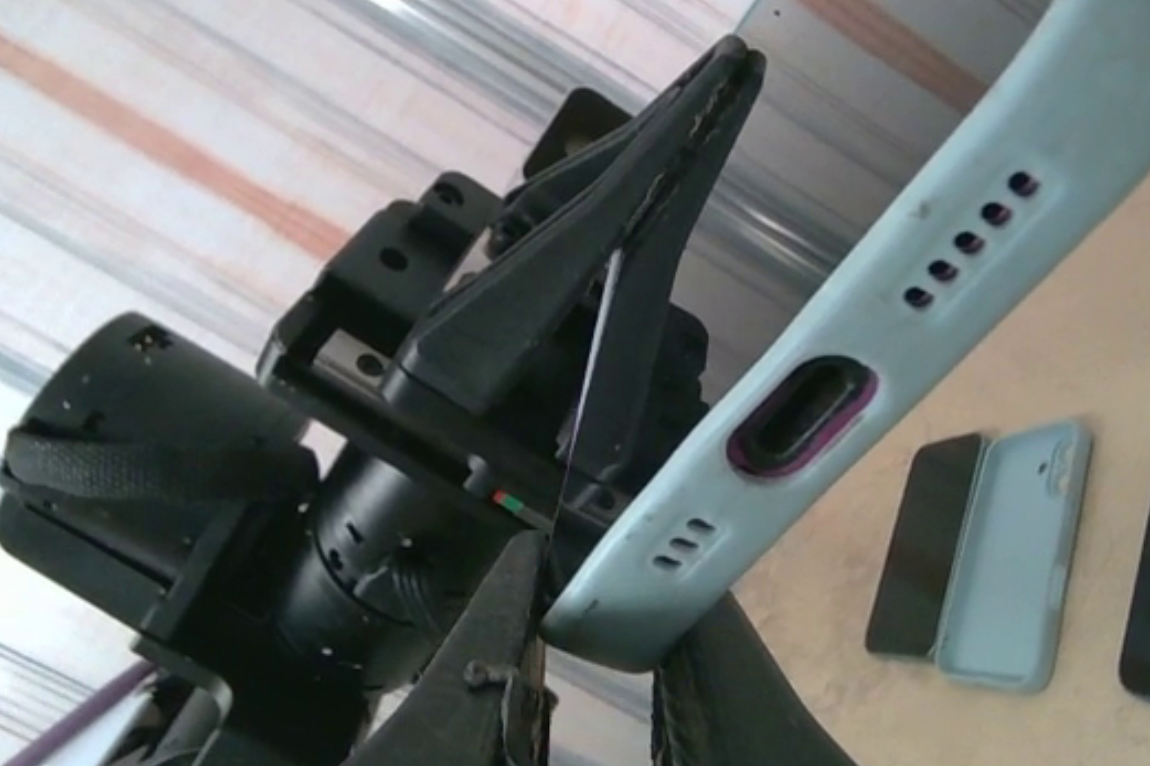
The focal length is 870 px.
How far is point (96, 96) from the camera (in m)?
0.780
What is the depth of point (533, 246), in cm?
15.6
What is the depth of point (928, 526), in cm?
55.3
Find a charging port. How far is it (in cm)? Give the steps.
Location: (797, 420)
Edge pixels: (747, 474), (858, 363)
Span in the image = √((858 − 747)² + (474 − 363)²) = 157 px
True span ≈ 1.2 cm
Depth = focal length × true span ÷ span in the image = 870 × 1.2 ÷ 157 = 6.6 cm
